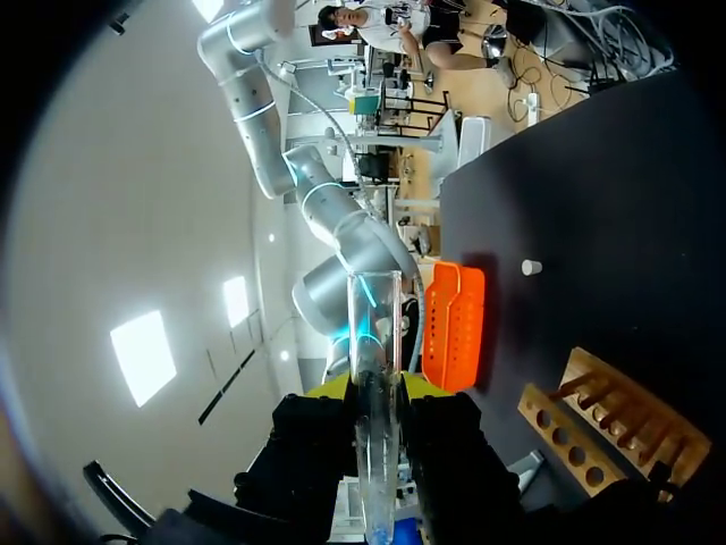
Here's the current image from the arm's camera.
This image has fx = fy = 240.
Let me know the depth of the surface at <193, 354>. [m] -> 1.77 m
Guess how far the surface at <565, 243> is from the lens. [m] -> 0.23 m
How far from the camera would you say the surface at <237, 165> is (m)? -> 2.74 m
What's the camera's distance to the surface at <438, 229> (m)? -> 2.26 m
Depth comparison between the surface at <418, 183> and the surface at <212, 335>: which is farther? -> The surface at <418, 183>
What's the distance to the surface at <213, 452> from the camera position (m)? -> 1.61 m
